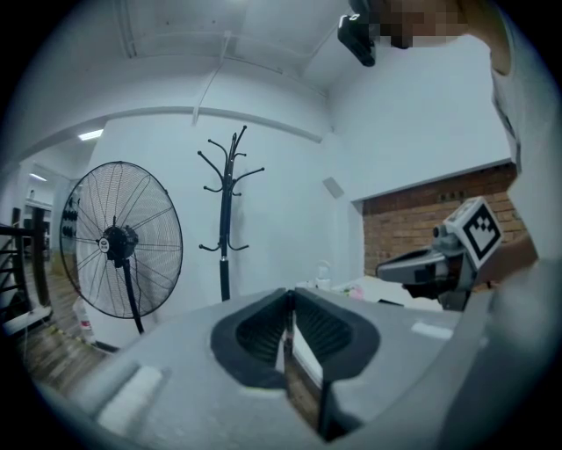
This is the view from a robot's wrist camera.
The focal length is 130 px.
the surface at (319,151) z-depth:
125.0 cm
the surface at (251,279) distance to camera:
87.8 cm
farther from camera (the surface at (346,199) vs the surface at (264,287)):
the surface at (346,199)
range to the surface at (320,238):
113.3 cm
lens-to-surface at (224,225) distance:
64.9 cm
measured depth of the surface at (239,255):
86.5 cm
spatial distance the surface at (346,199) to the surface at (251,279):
102.4 cm
